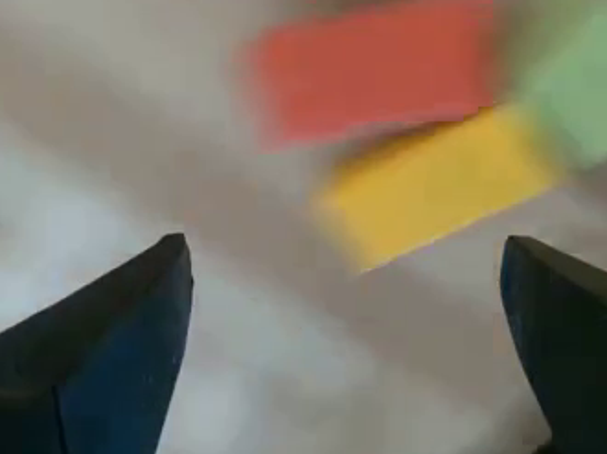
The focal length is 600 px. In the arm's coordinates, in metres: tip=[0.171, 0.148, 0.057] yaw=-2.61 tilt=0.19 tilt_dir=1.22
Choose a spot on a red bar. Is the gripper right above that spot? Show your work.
Red bar: at (377, 61)
Going straight down, the gripper lands at: (365, 142)
Gap right in the image ≈ 0.002 m
Gap up in the image ≈ 0.021 m
Image right, in the arm's axes = (cos(yaw), sin(yaw)) = (cos(-2.61), sin(-2.61)) = (-0.862, -0.507)
Image up, in the arm's axes = (-sin(yaw), cos(yaw)) = (0.507, -0.862)
Move = gap right × image right + gap up × image up = 0.002 × (-0.862, -0.507) + 0.021 × (0.507, -0.862) = (0.009, -0.019) m
Target = tip + move = (0.171, 0.148) + (0.009, -0.019) = (0.180, 0.129) m
Distance to move = √(0.009² + (-0.019)²) = 0.021 m
Lined up (within 0.02 m)? 0.021 ≥ 0.02, so no
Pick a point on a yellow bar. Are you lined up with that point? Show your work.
Yellow bar: at (438, 182)
Going straight down, the gripper lands at: (365, 142)
Gap right in the image ≈ 0.021 m
Gap up in the image ≈ -0.012 m
Image right, in the arm's axes = (cos(yaw), sin(yaw)) = (cos(-2.61), sin(-2.61)) = (-0.862, -0.507)
Image up, in the arm's axes = (-sin(yaw), cos(yaw)) = (0.507, -0.862)
Move = gap right × image right + gap up × image up = 0.021 × (-0.862, -0.507) + (-0.012) × (0.507, -0.862) = (-0.024, 0.000) m
Target = tip + move = (0.171, 0.148) + (-0.024, 0.000) = (0.147, 0.148) m
Distance to move = √((-0.024)² + 0.000²) = 0.024 m
Lined up (within 0.02 m)? 0.024 ≥ 0.02, so no
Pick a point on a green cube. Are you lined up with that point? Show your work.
Green cube: at (602, 76)
Going straight down, the gripper lands at: (365, 142)
Gap right in the image ≈ 0.062 m
Gap up in the image ≈ 0.015 m
Image right, in the arm's axes = (cos(yaw), sin(yaw)) = (cos(-2.61), sin(-2.61)) = (-0.862, -0.507)
Image up, in the arm's axes = (-sin(yaw), cos(yaw)) = (0.507, -0.862)
Move = gap right × image right + gap up × image up = 0.062 × (-0.862, -0.507) + 0.015 × (0.507, -0.862) = (-0.046, -0.044) m
Target = tip + move = (0.171, 0.148) + (-0.046, -0.044) = (0.125, 0.104) m
Distance to move = √((-0.046)² + (-0.044)²) = 0.064 m
Lined up (within 0.02 m)? 0.064 ≥ 0.02, so no
